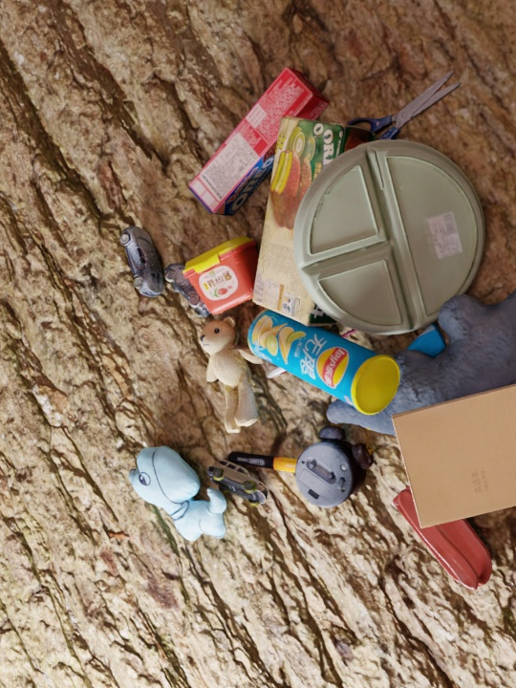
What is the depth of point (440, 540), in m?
1.02
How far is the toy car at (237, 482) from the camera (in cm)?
118.5
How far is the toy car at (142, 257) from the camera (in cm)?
122.6
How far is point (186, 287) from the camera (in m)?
1.19
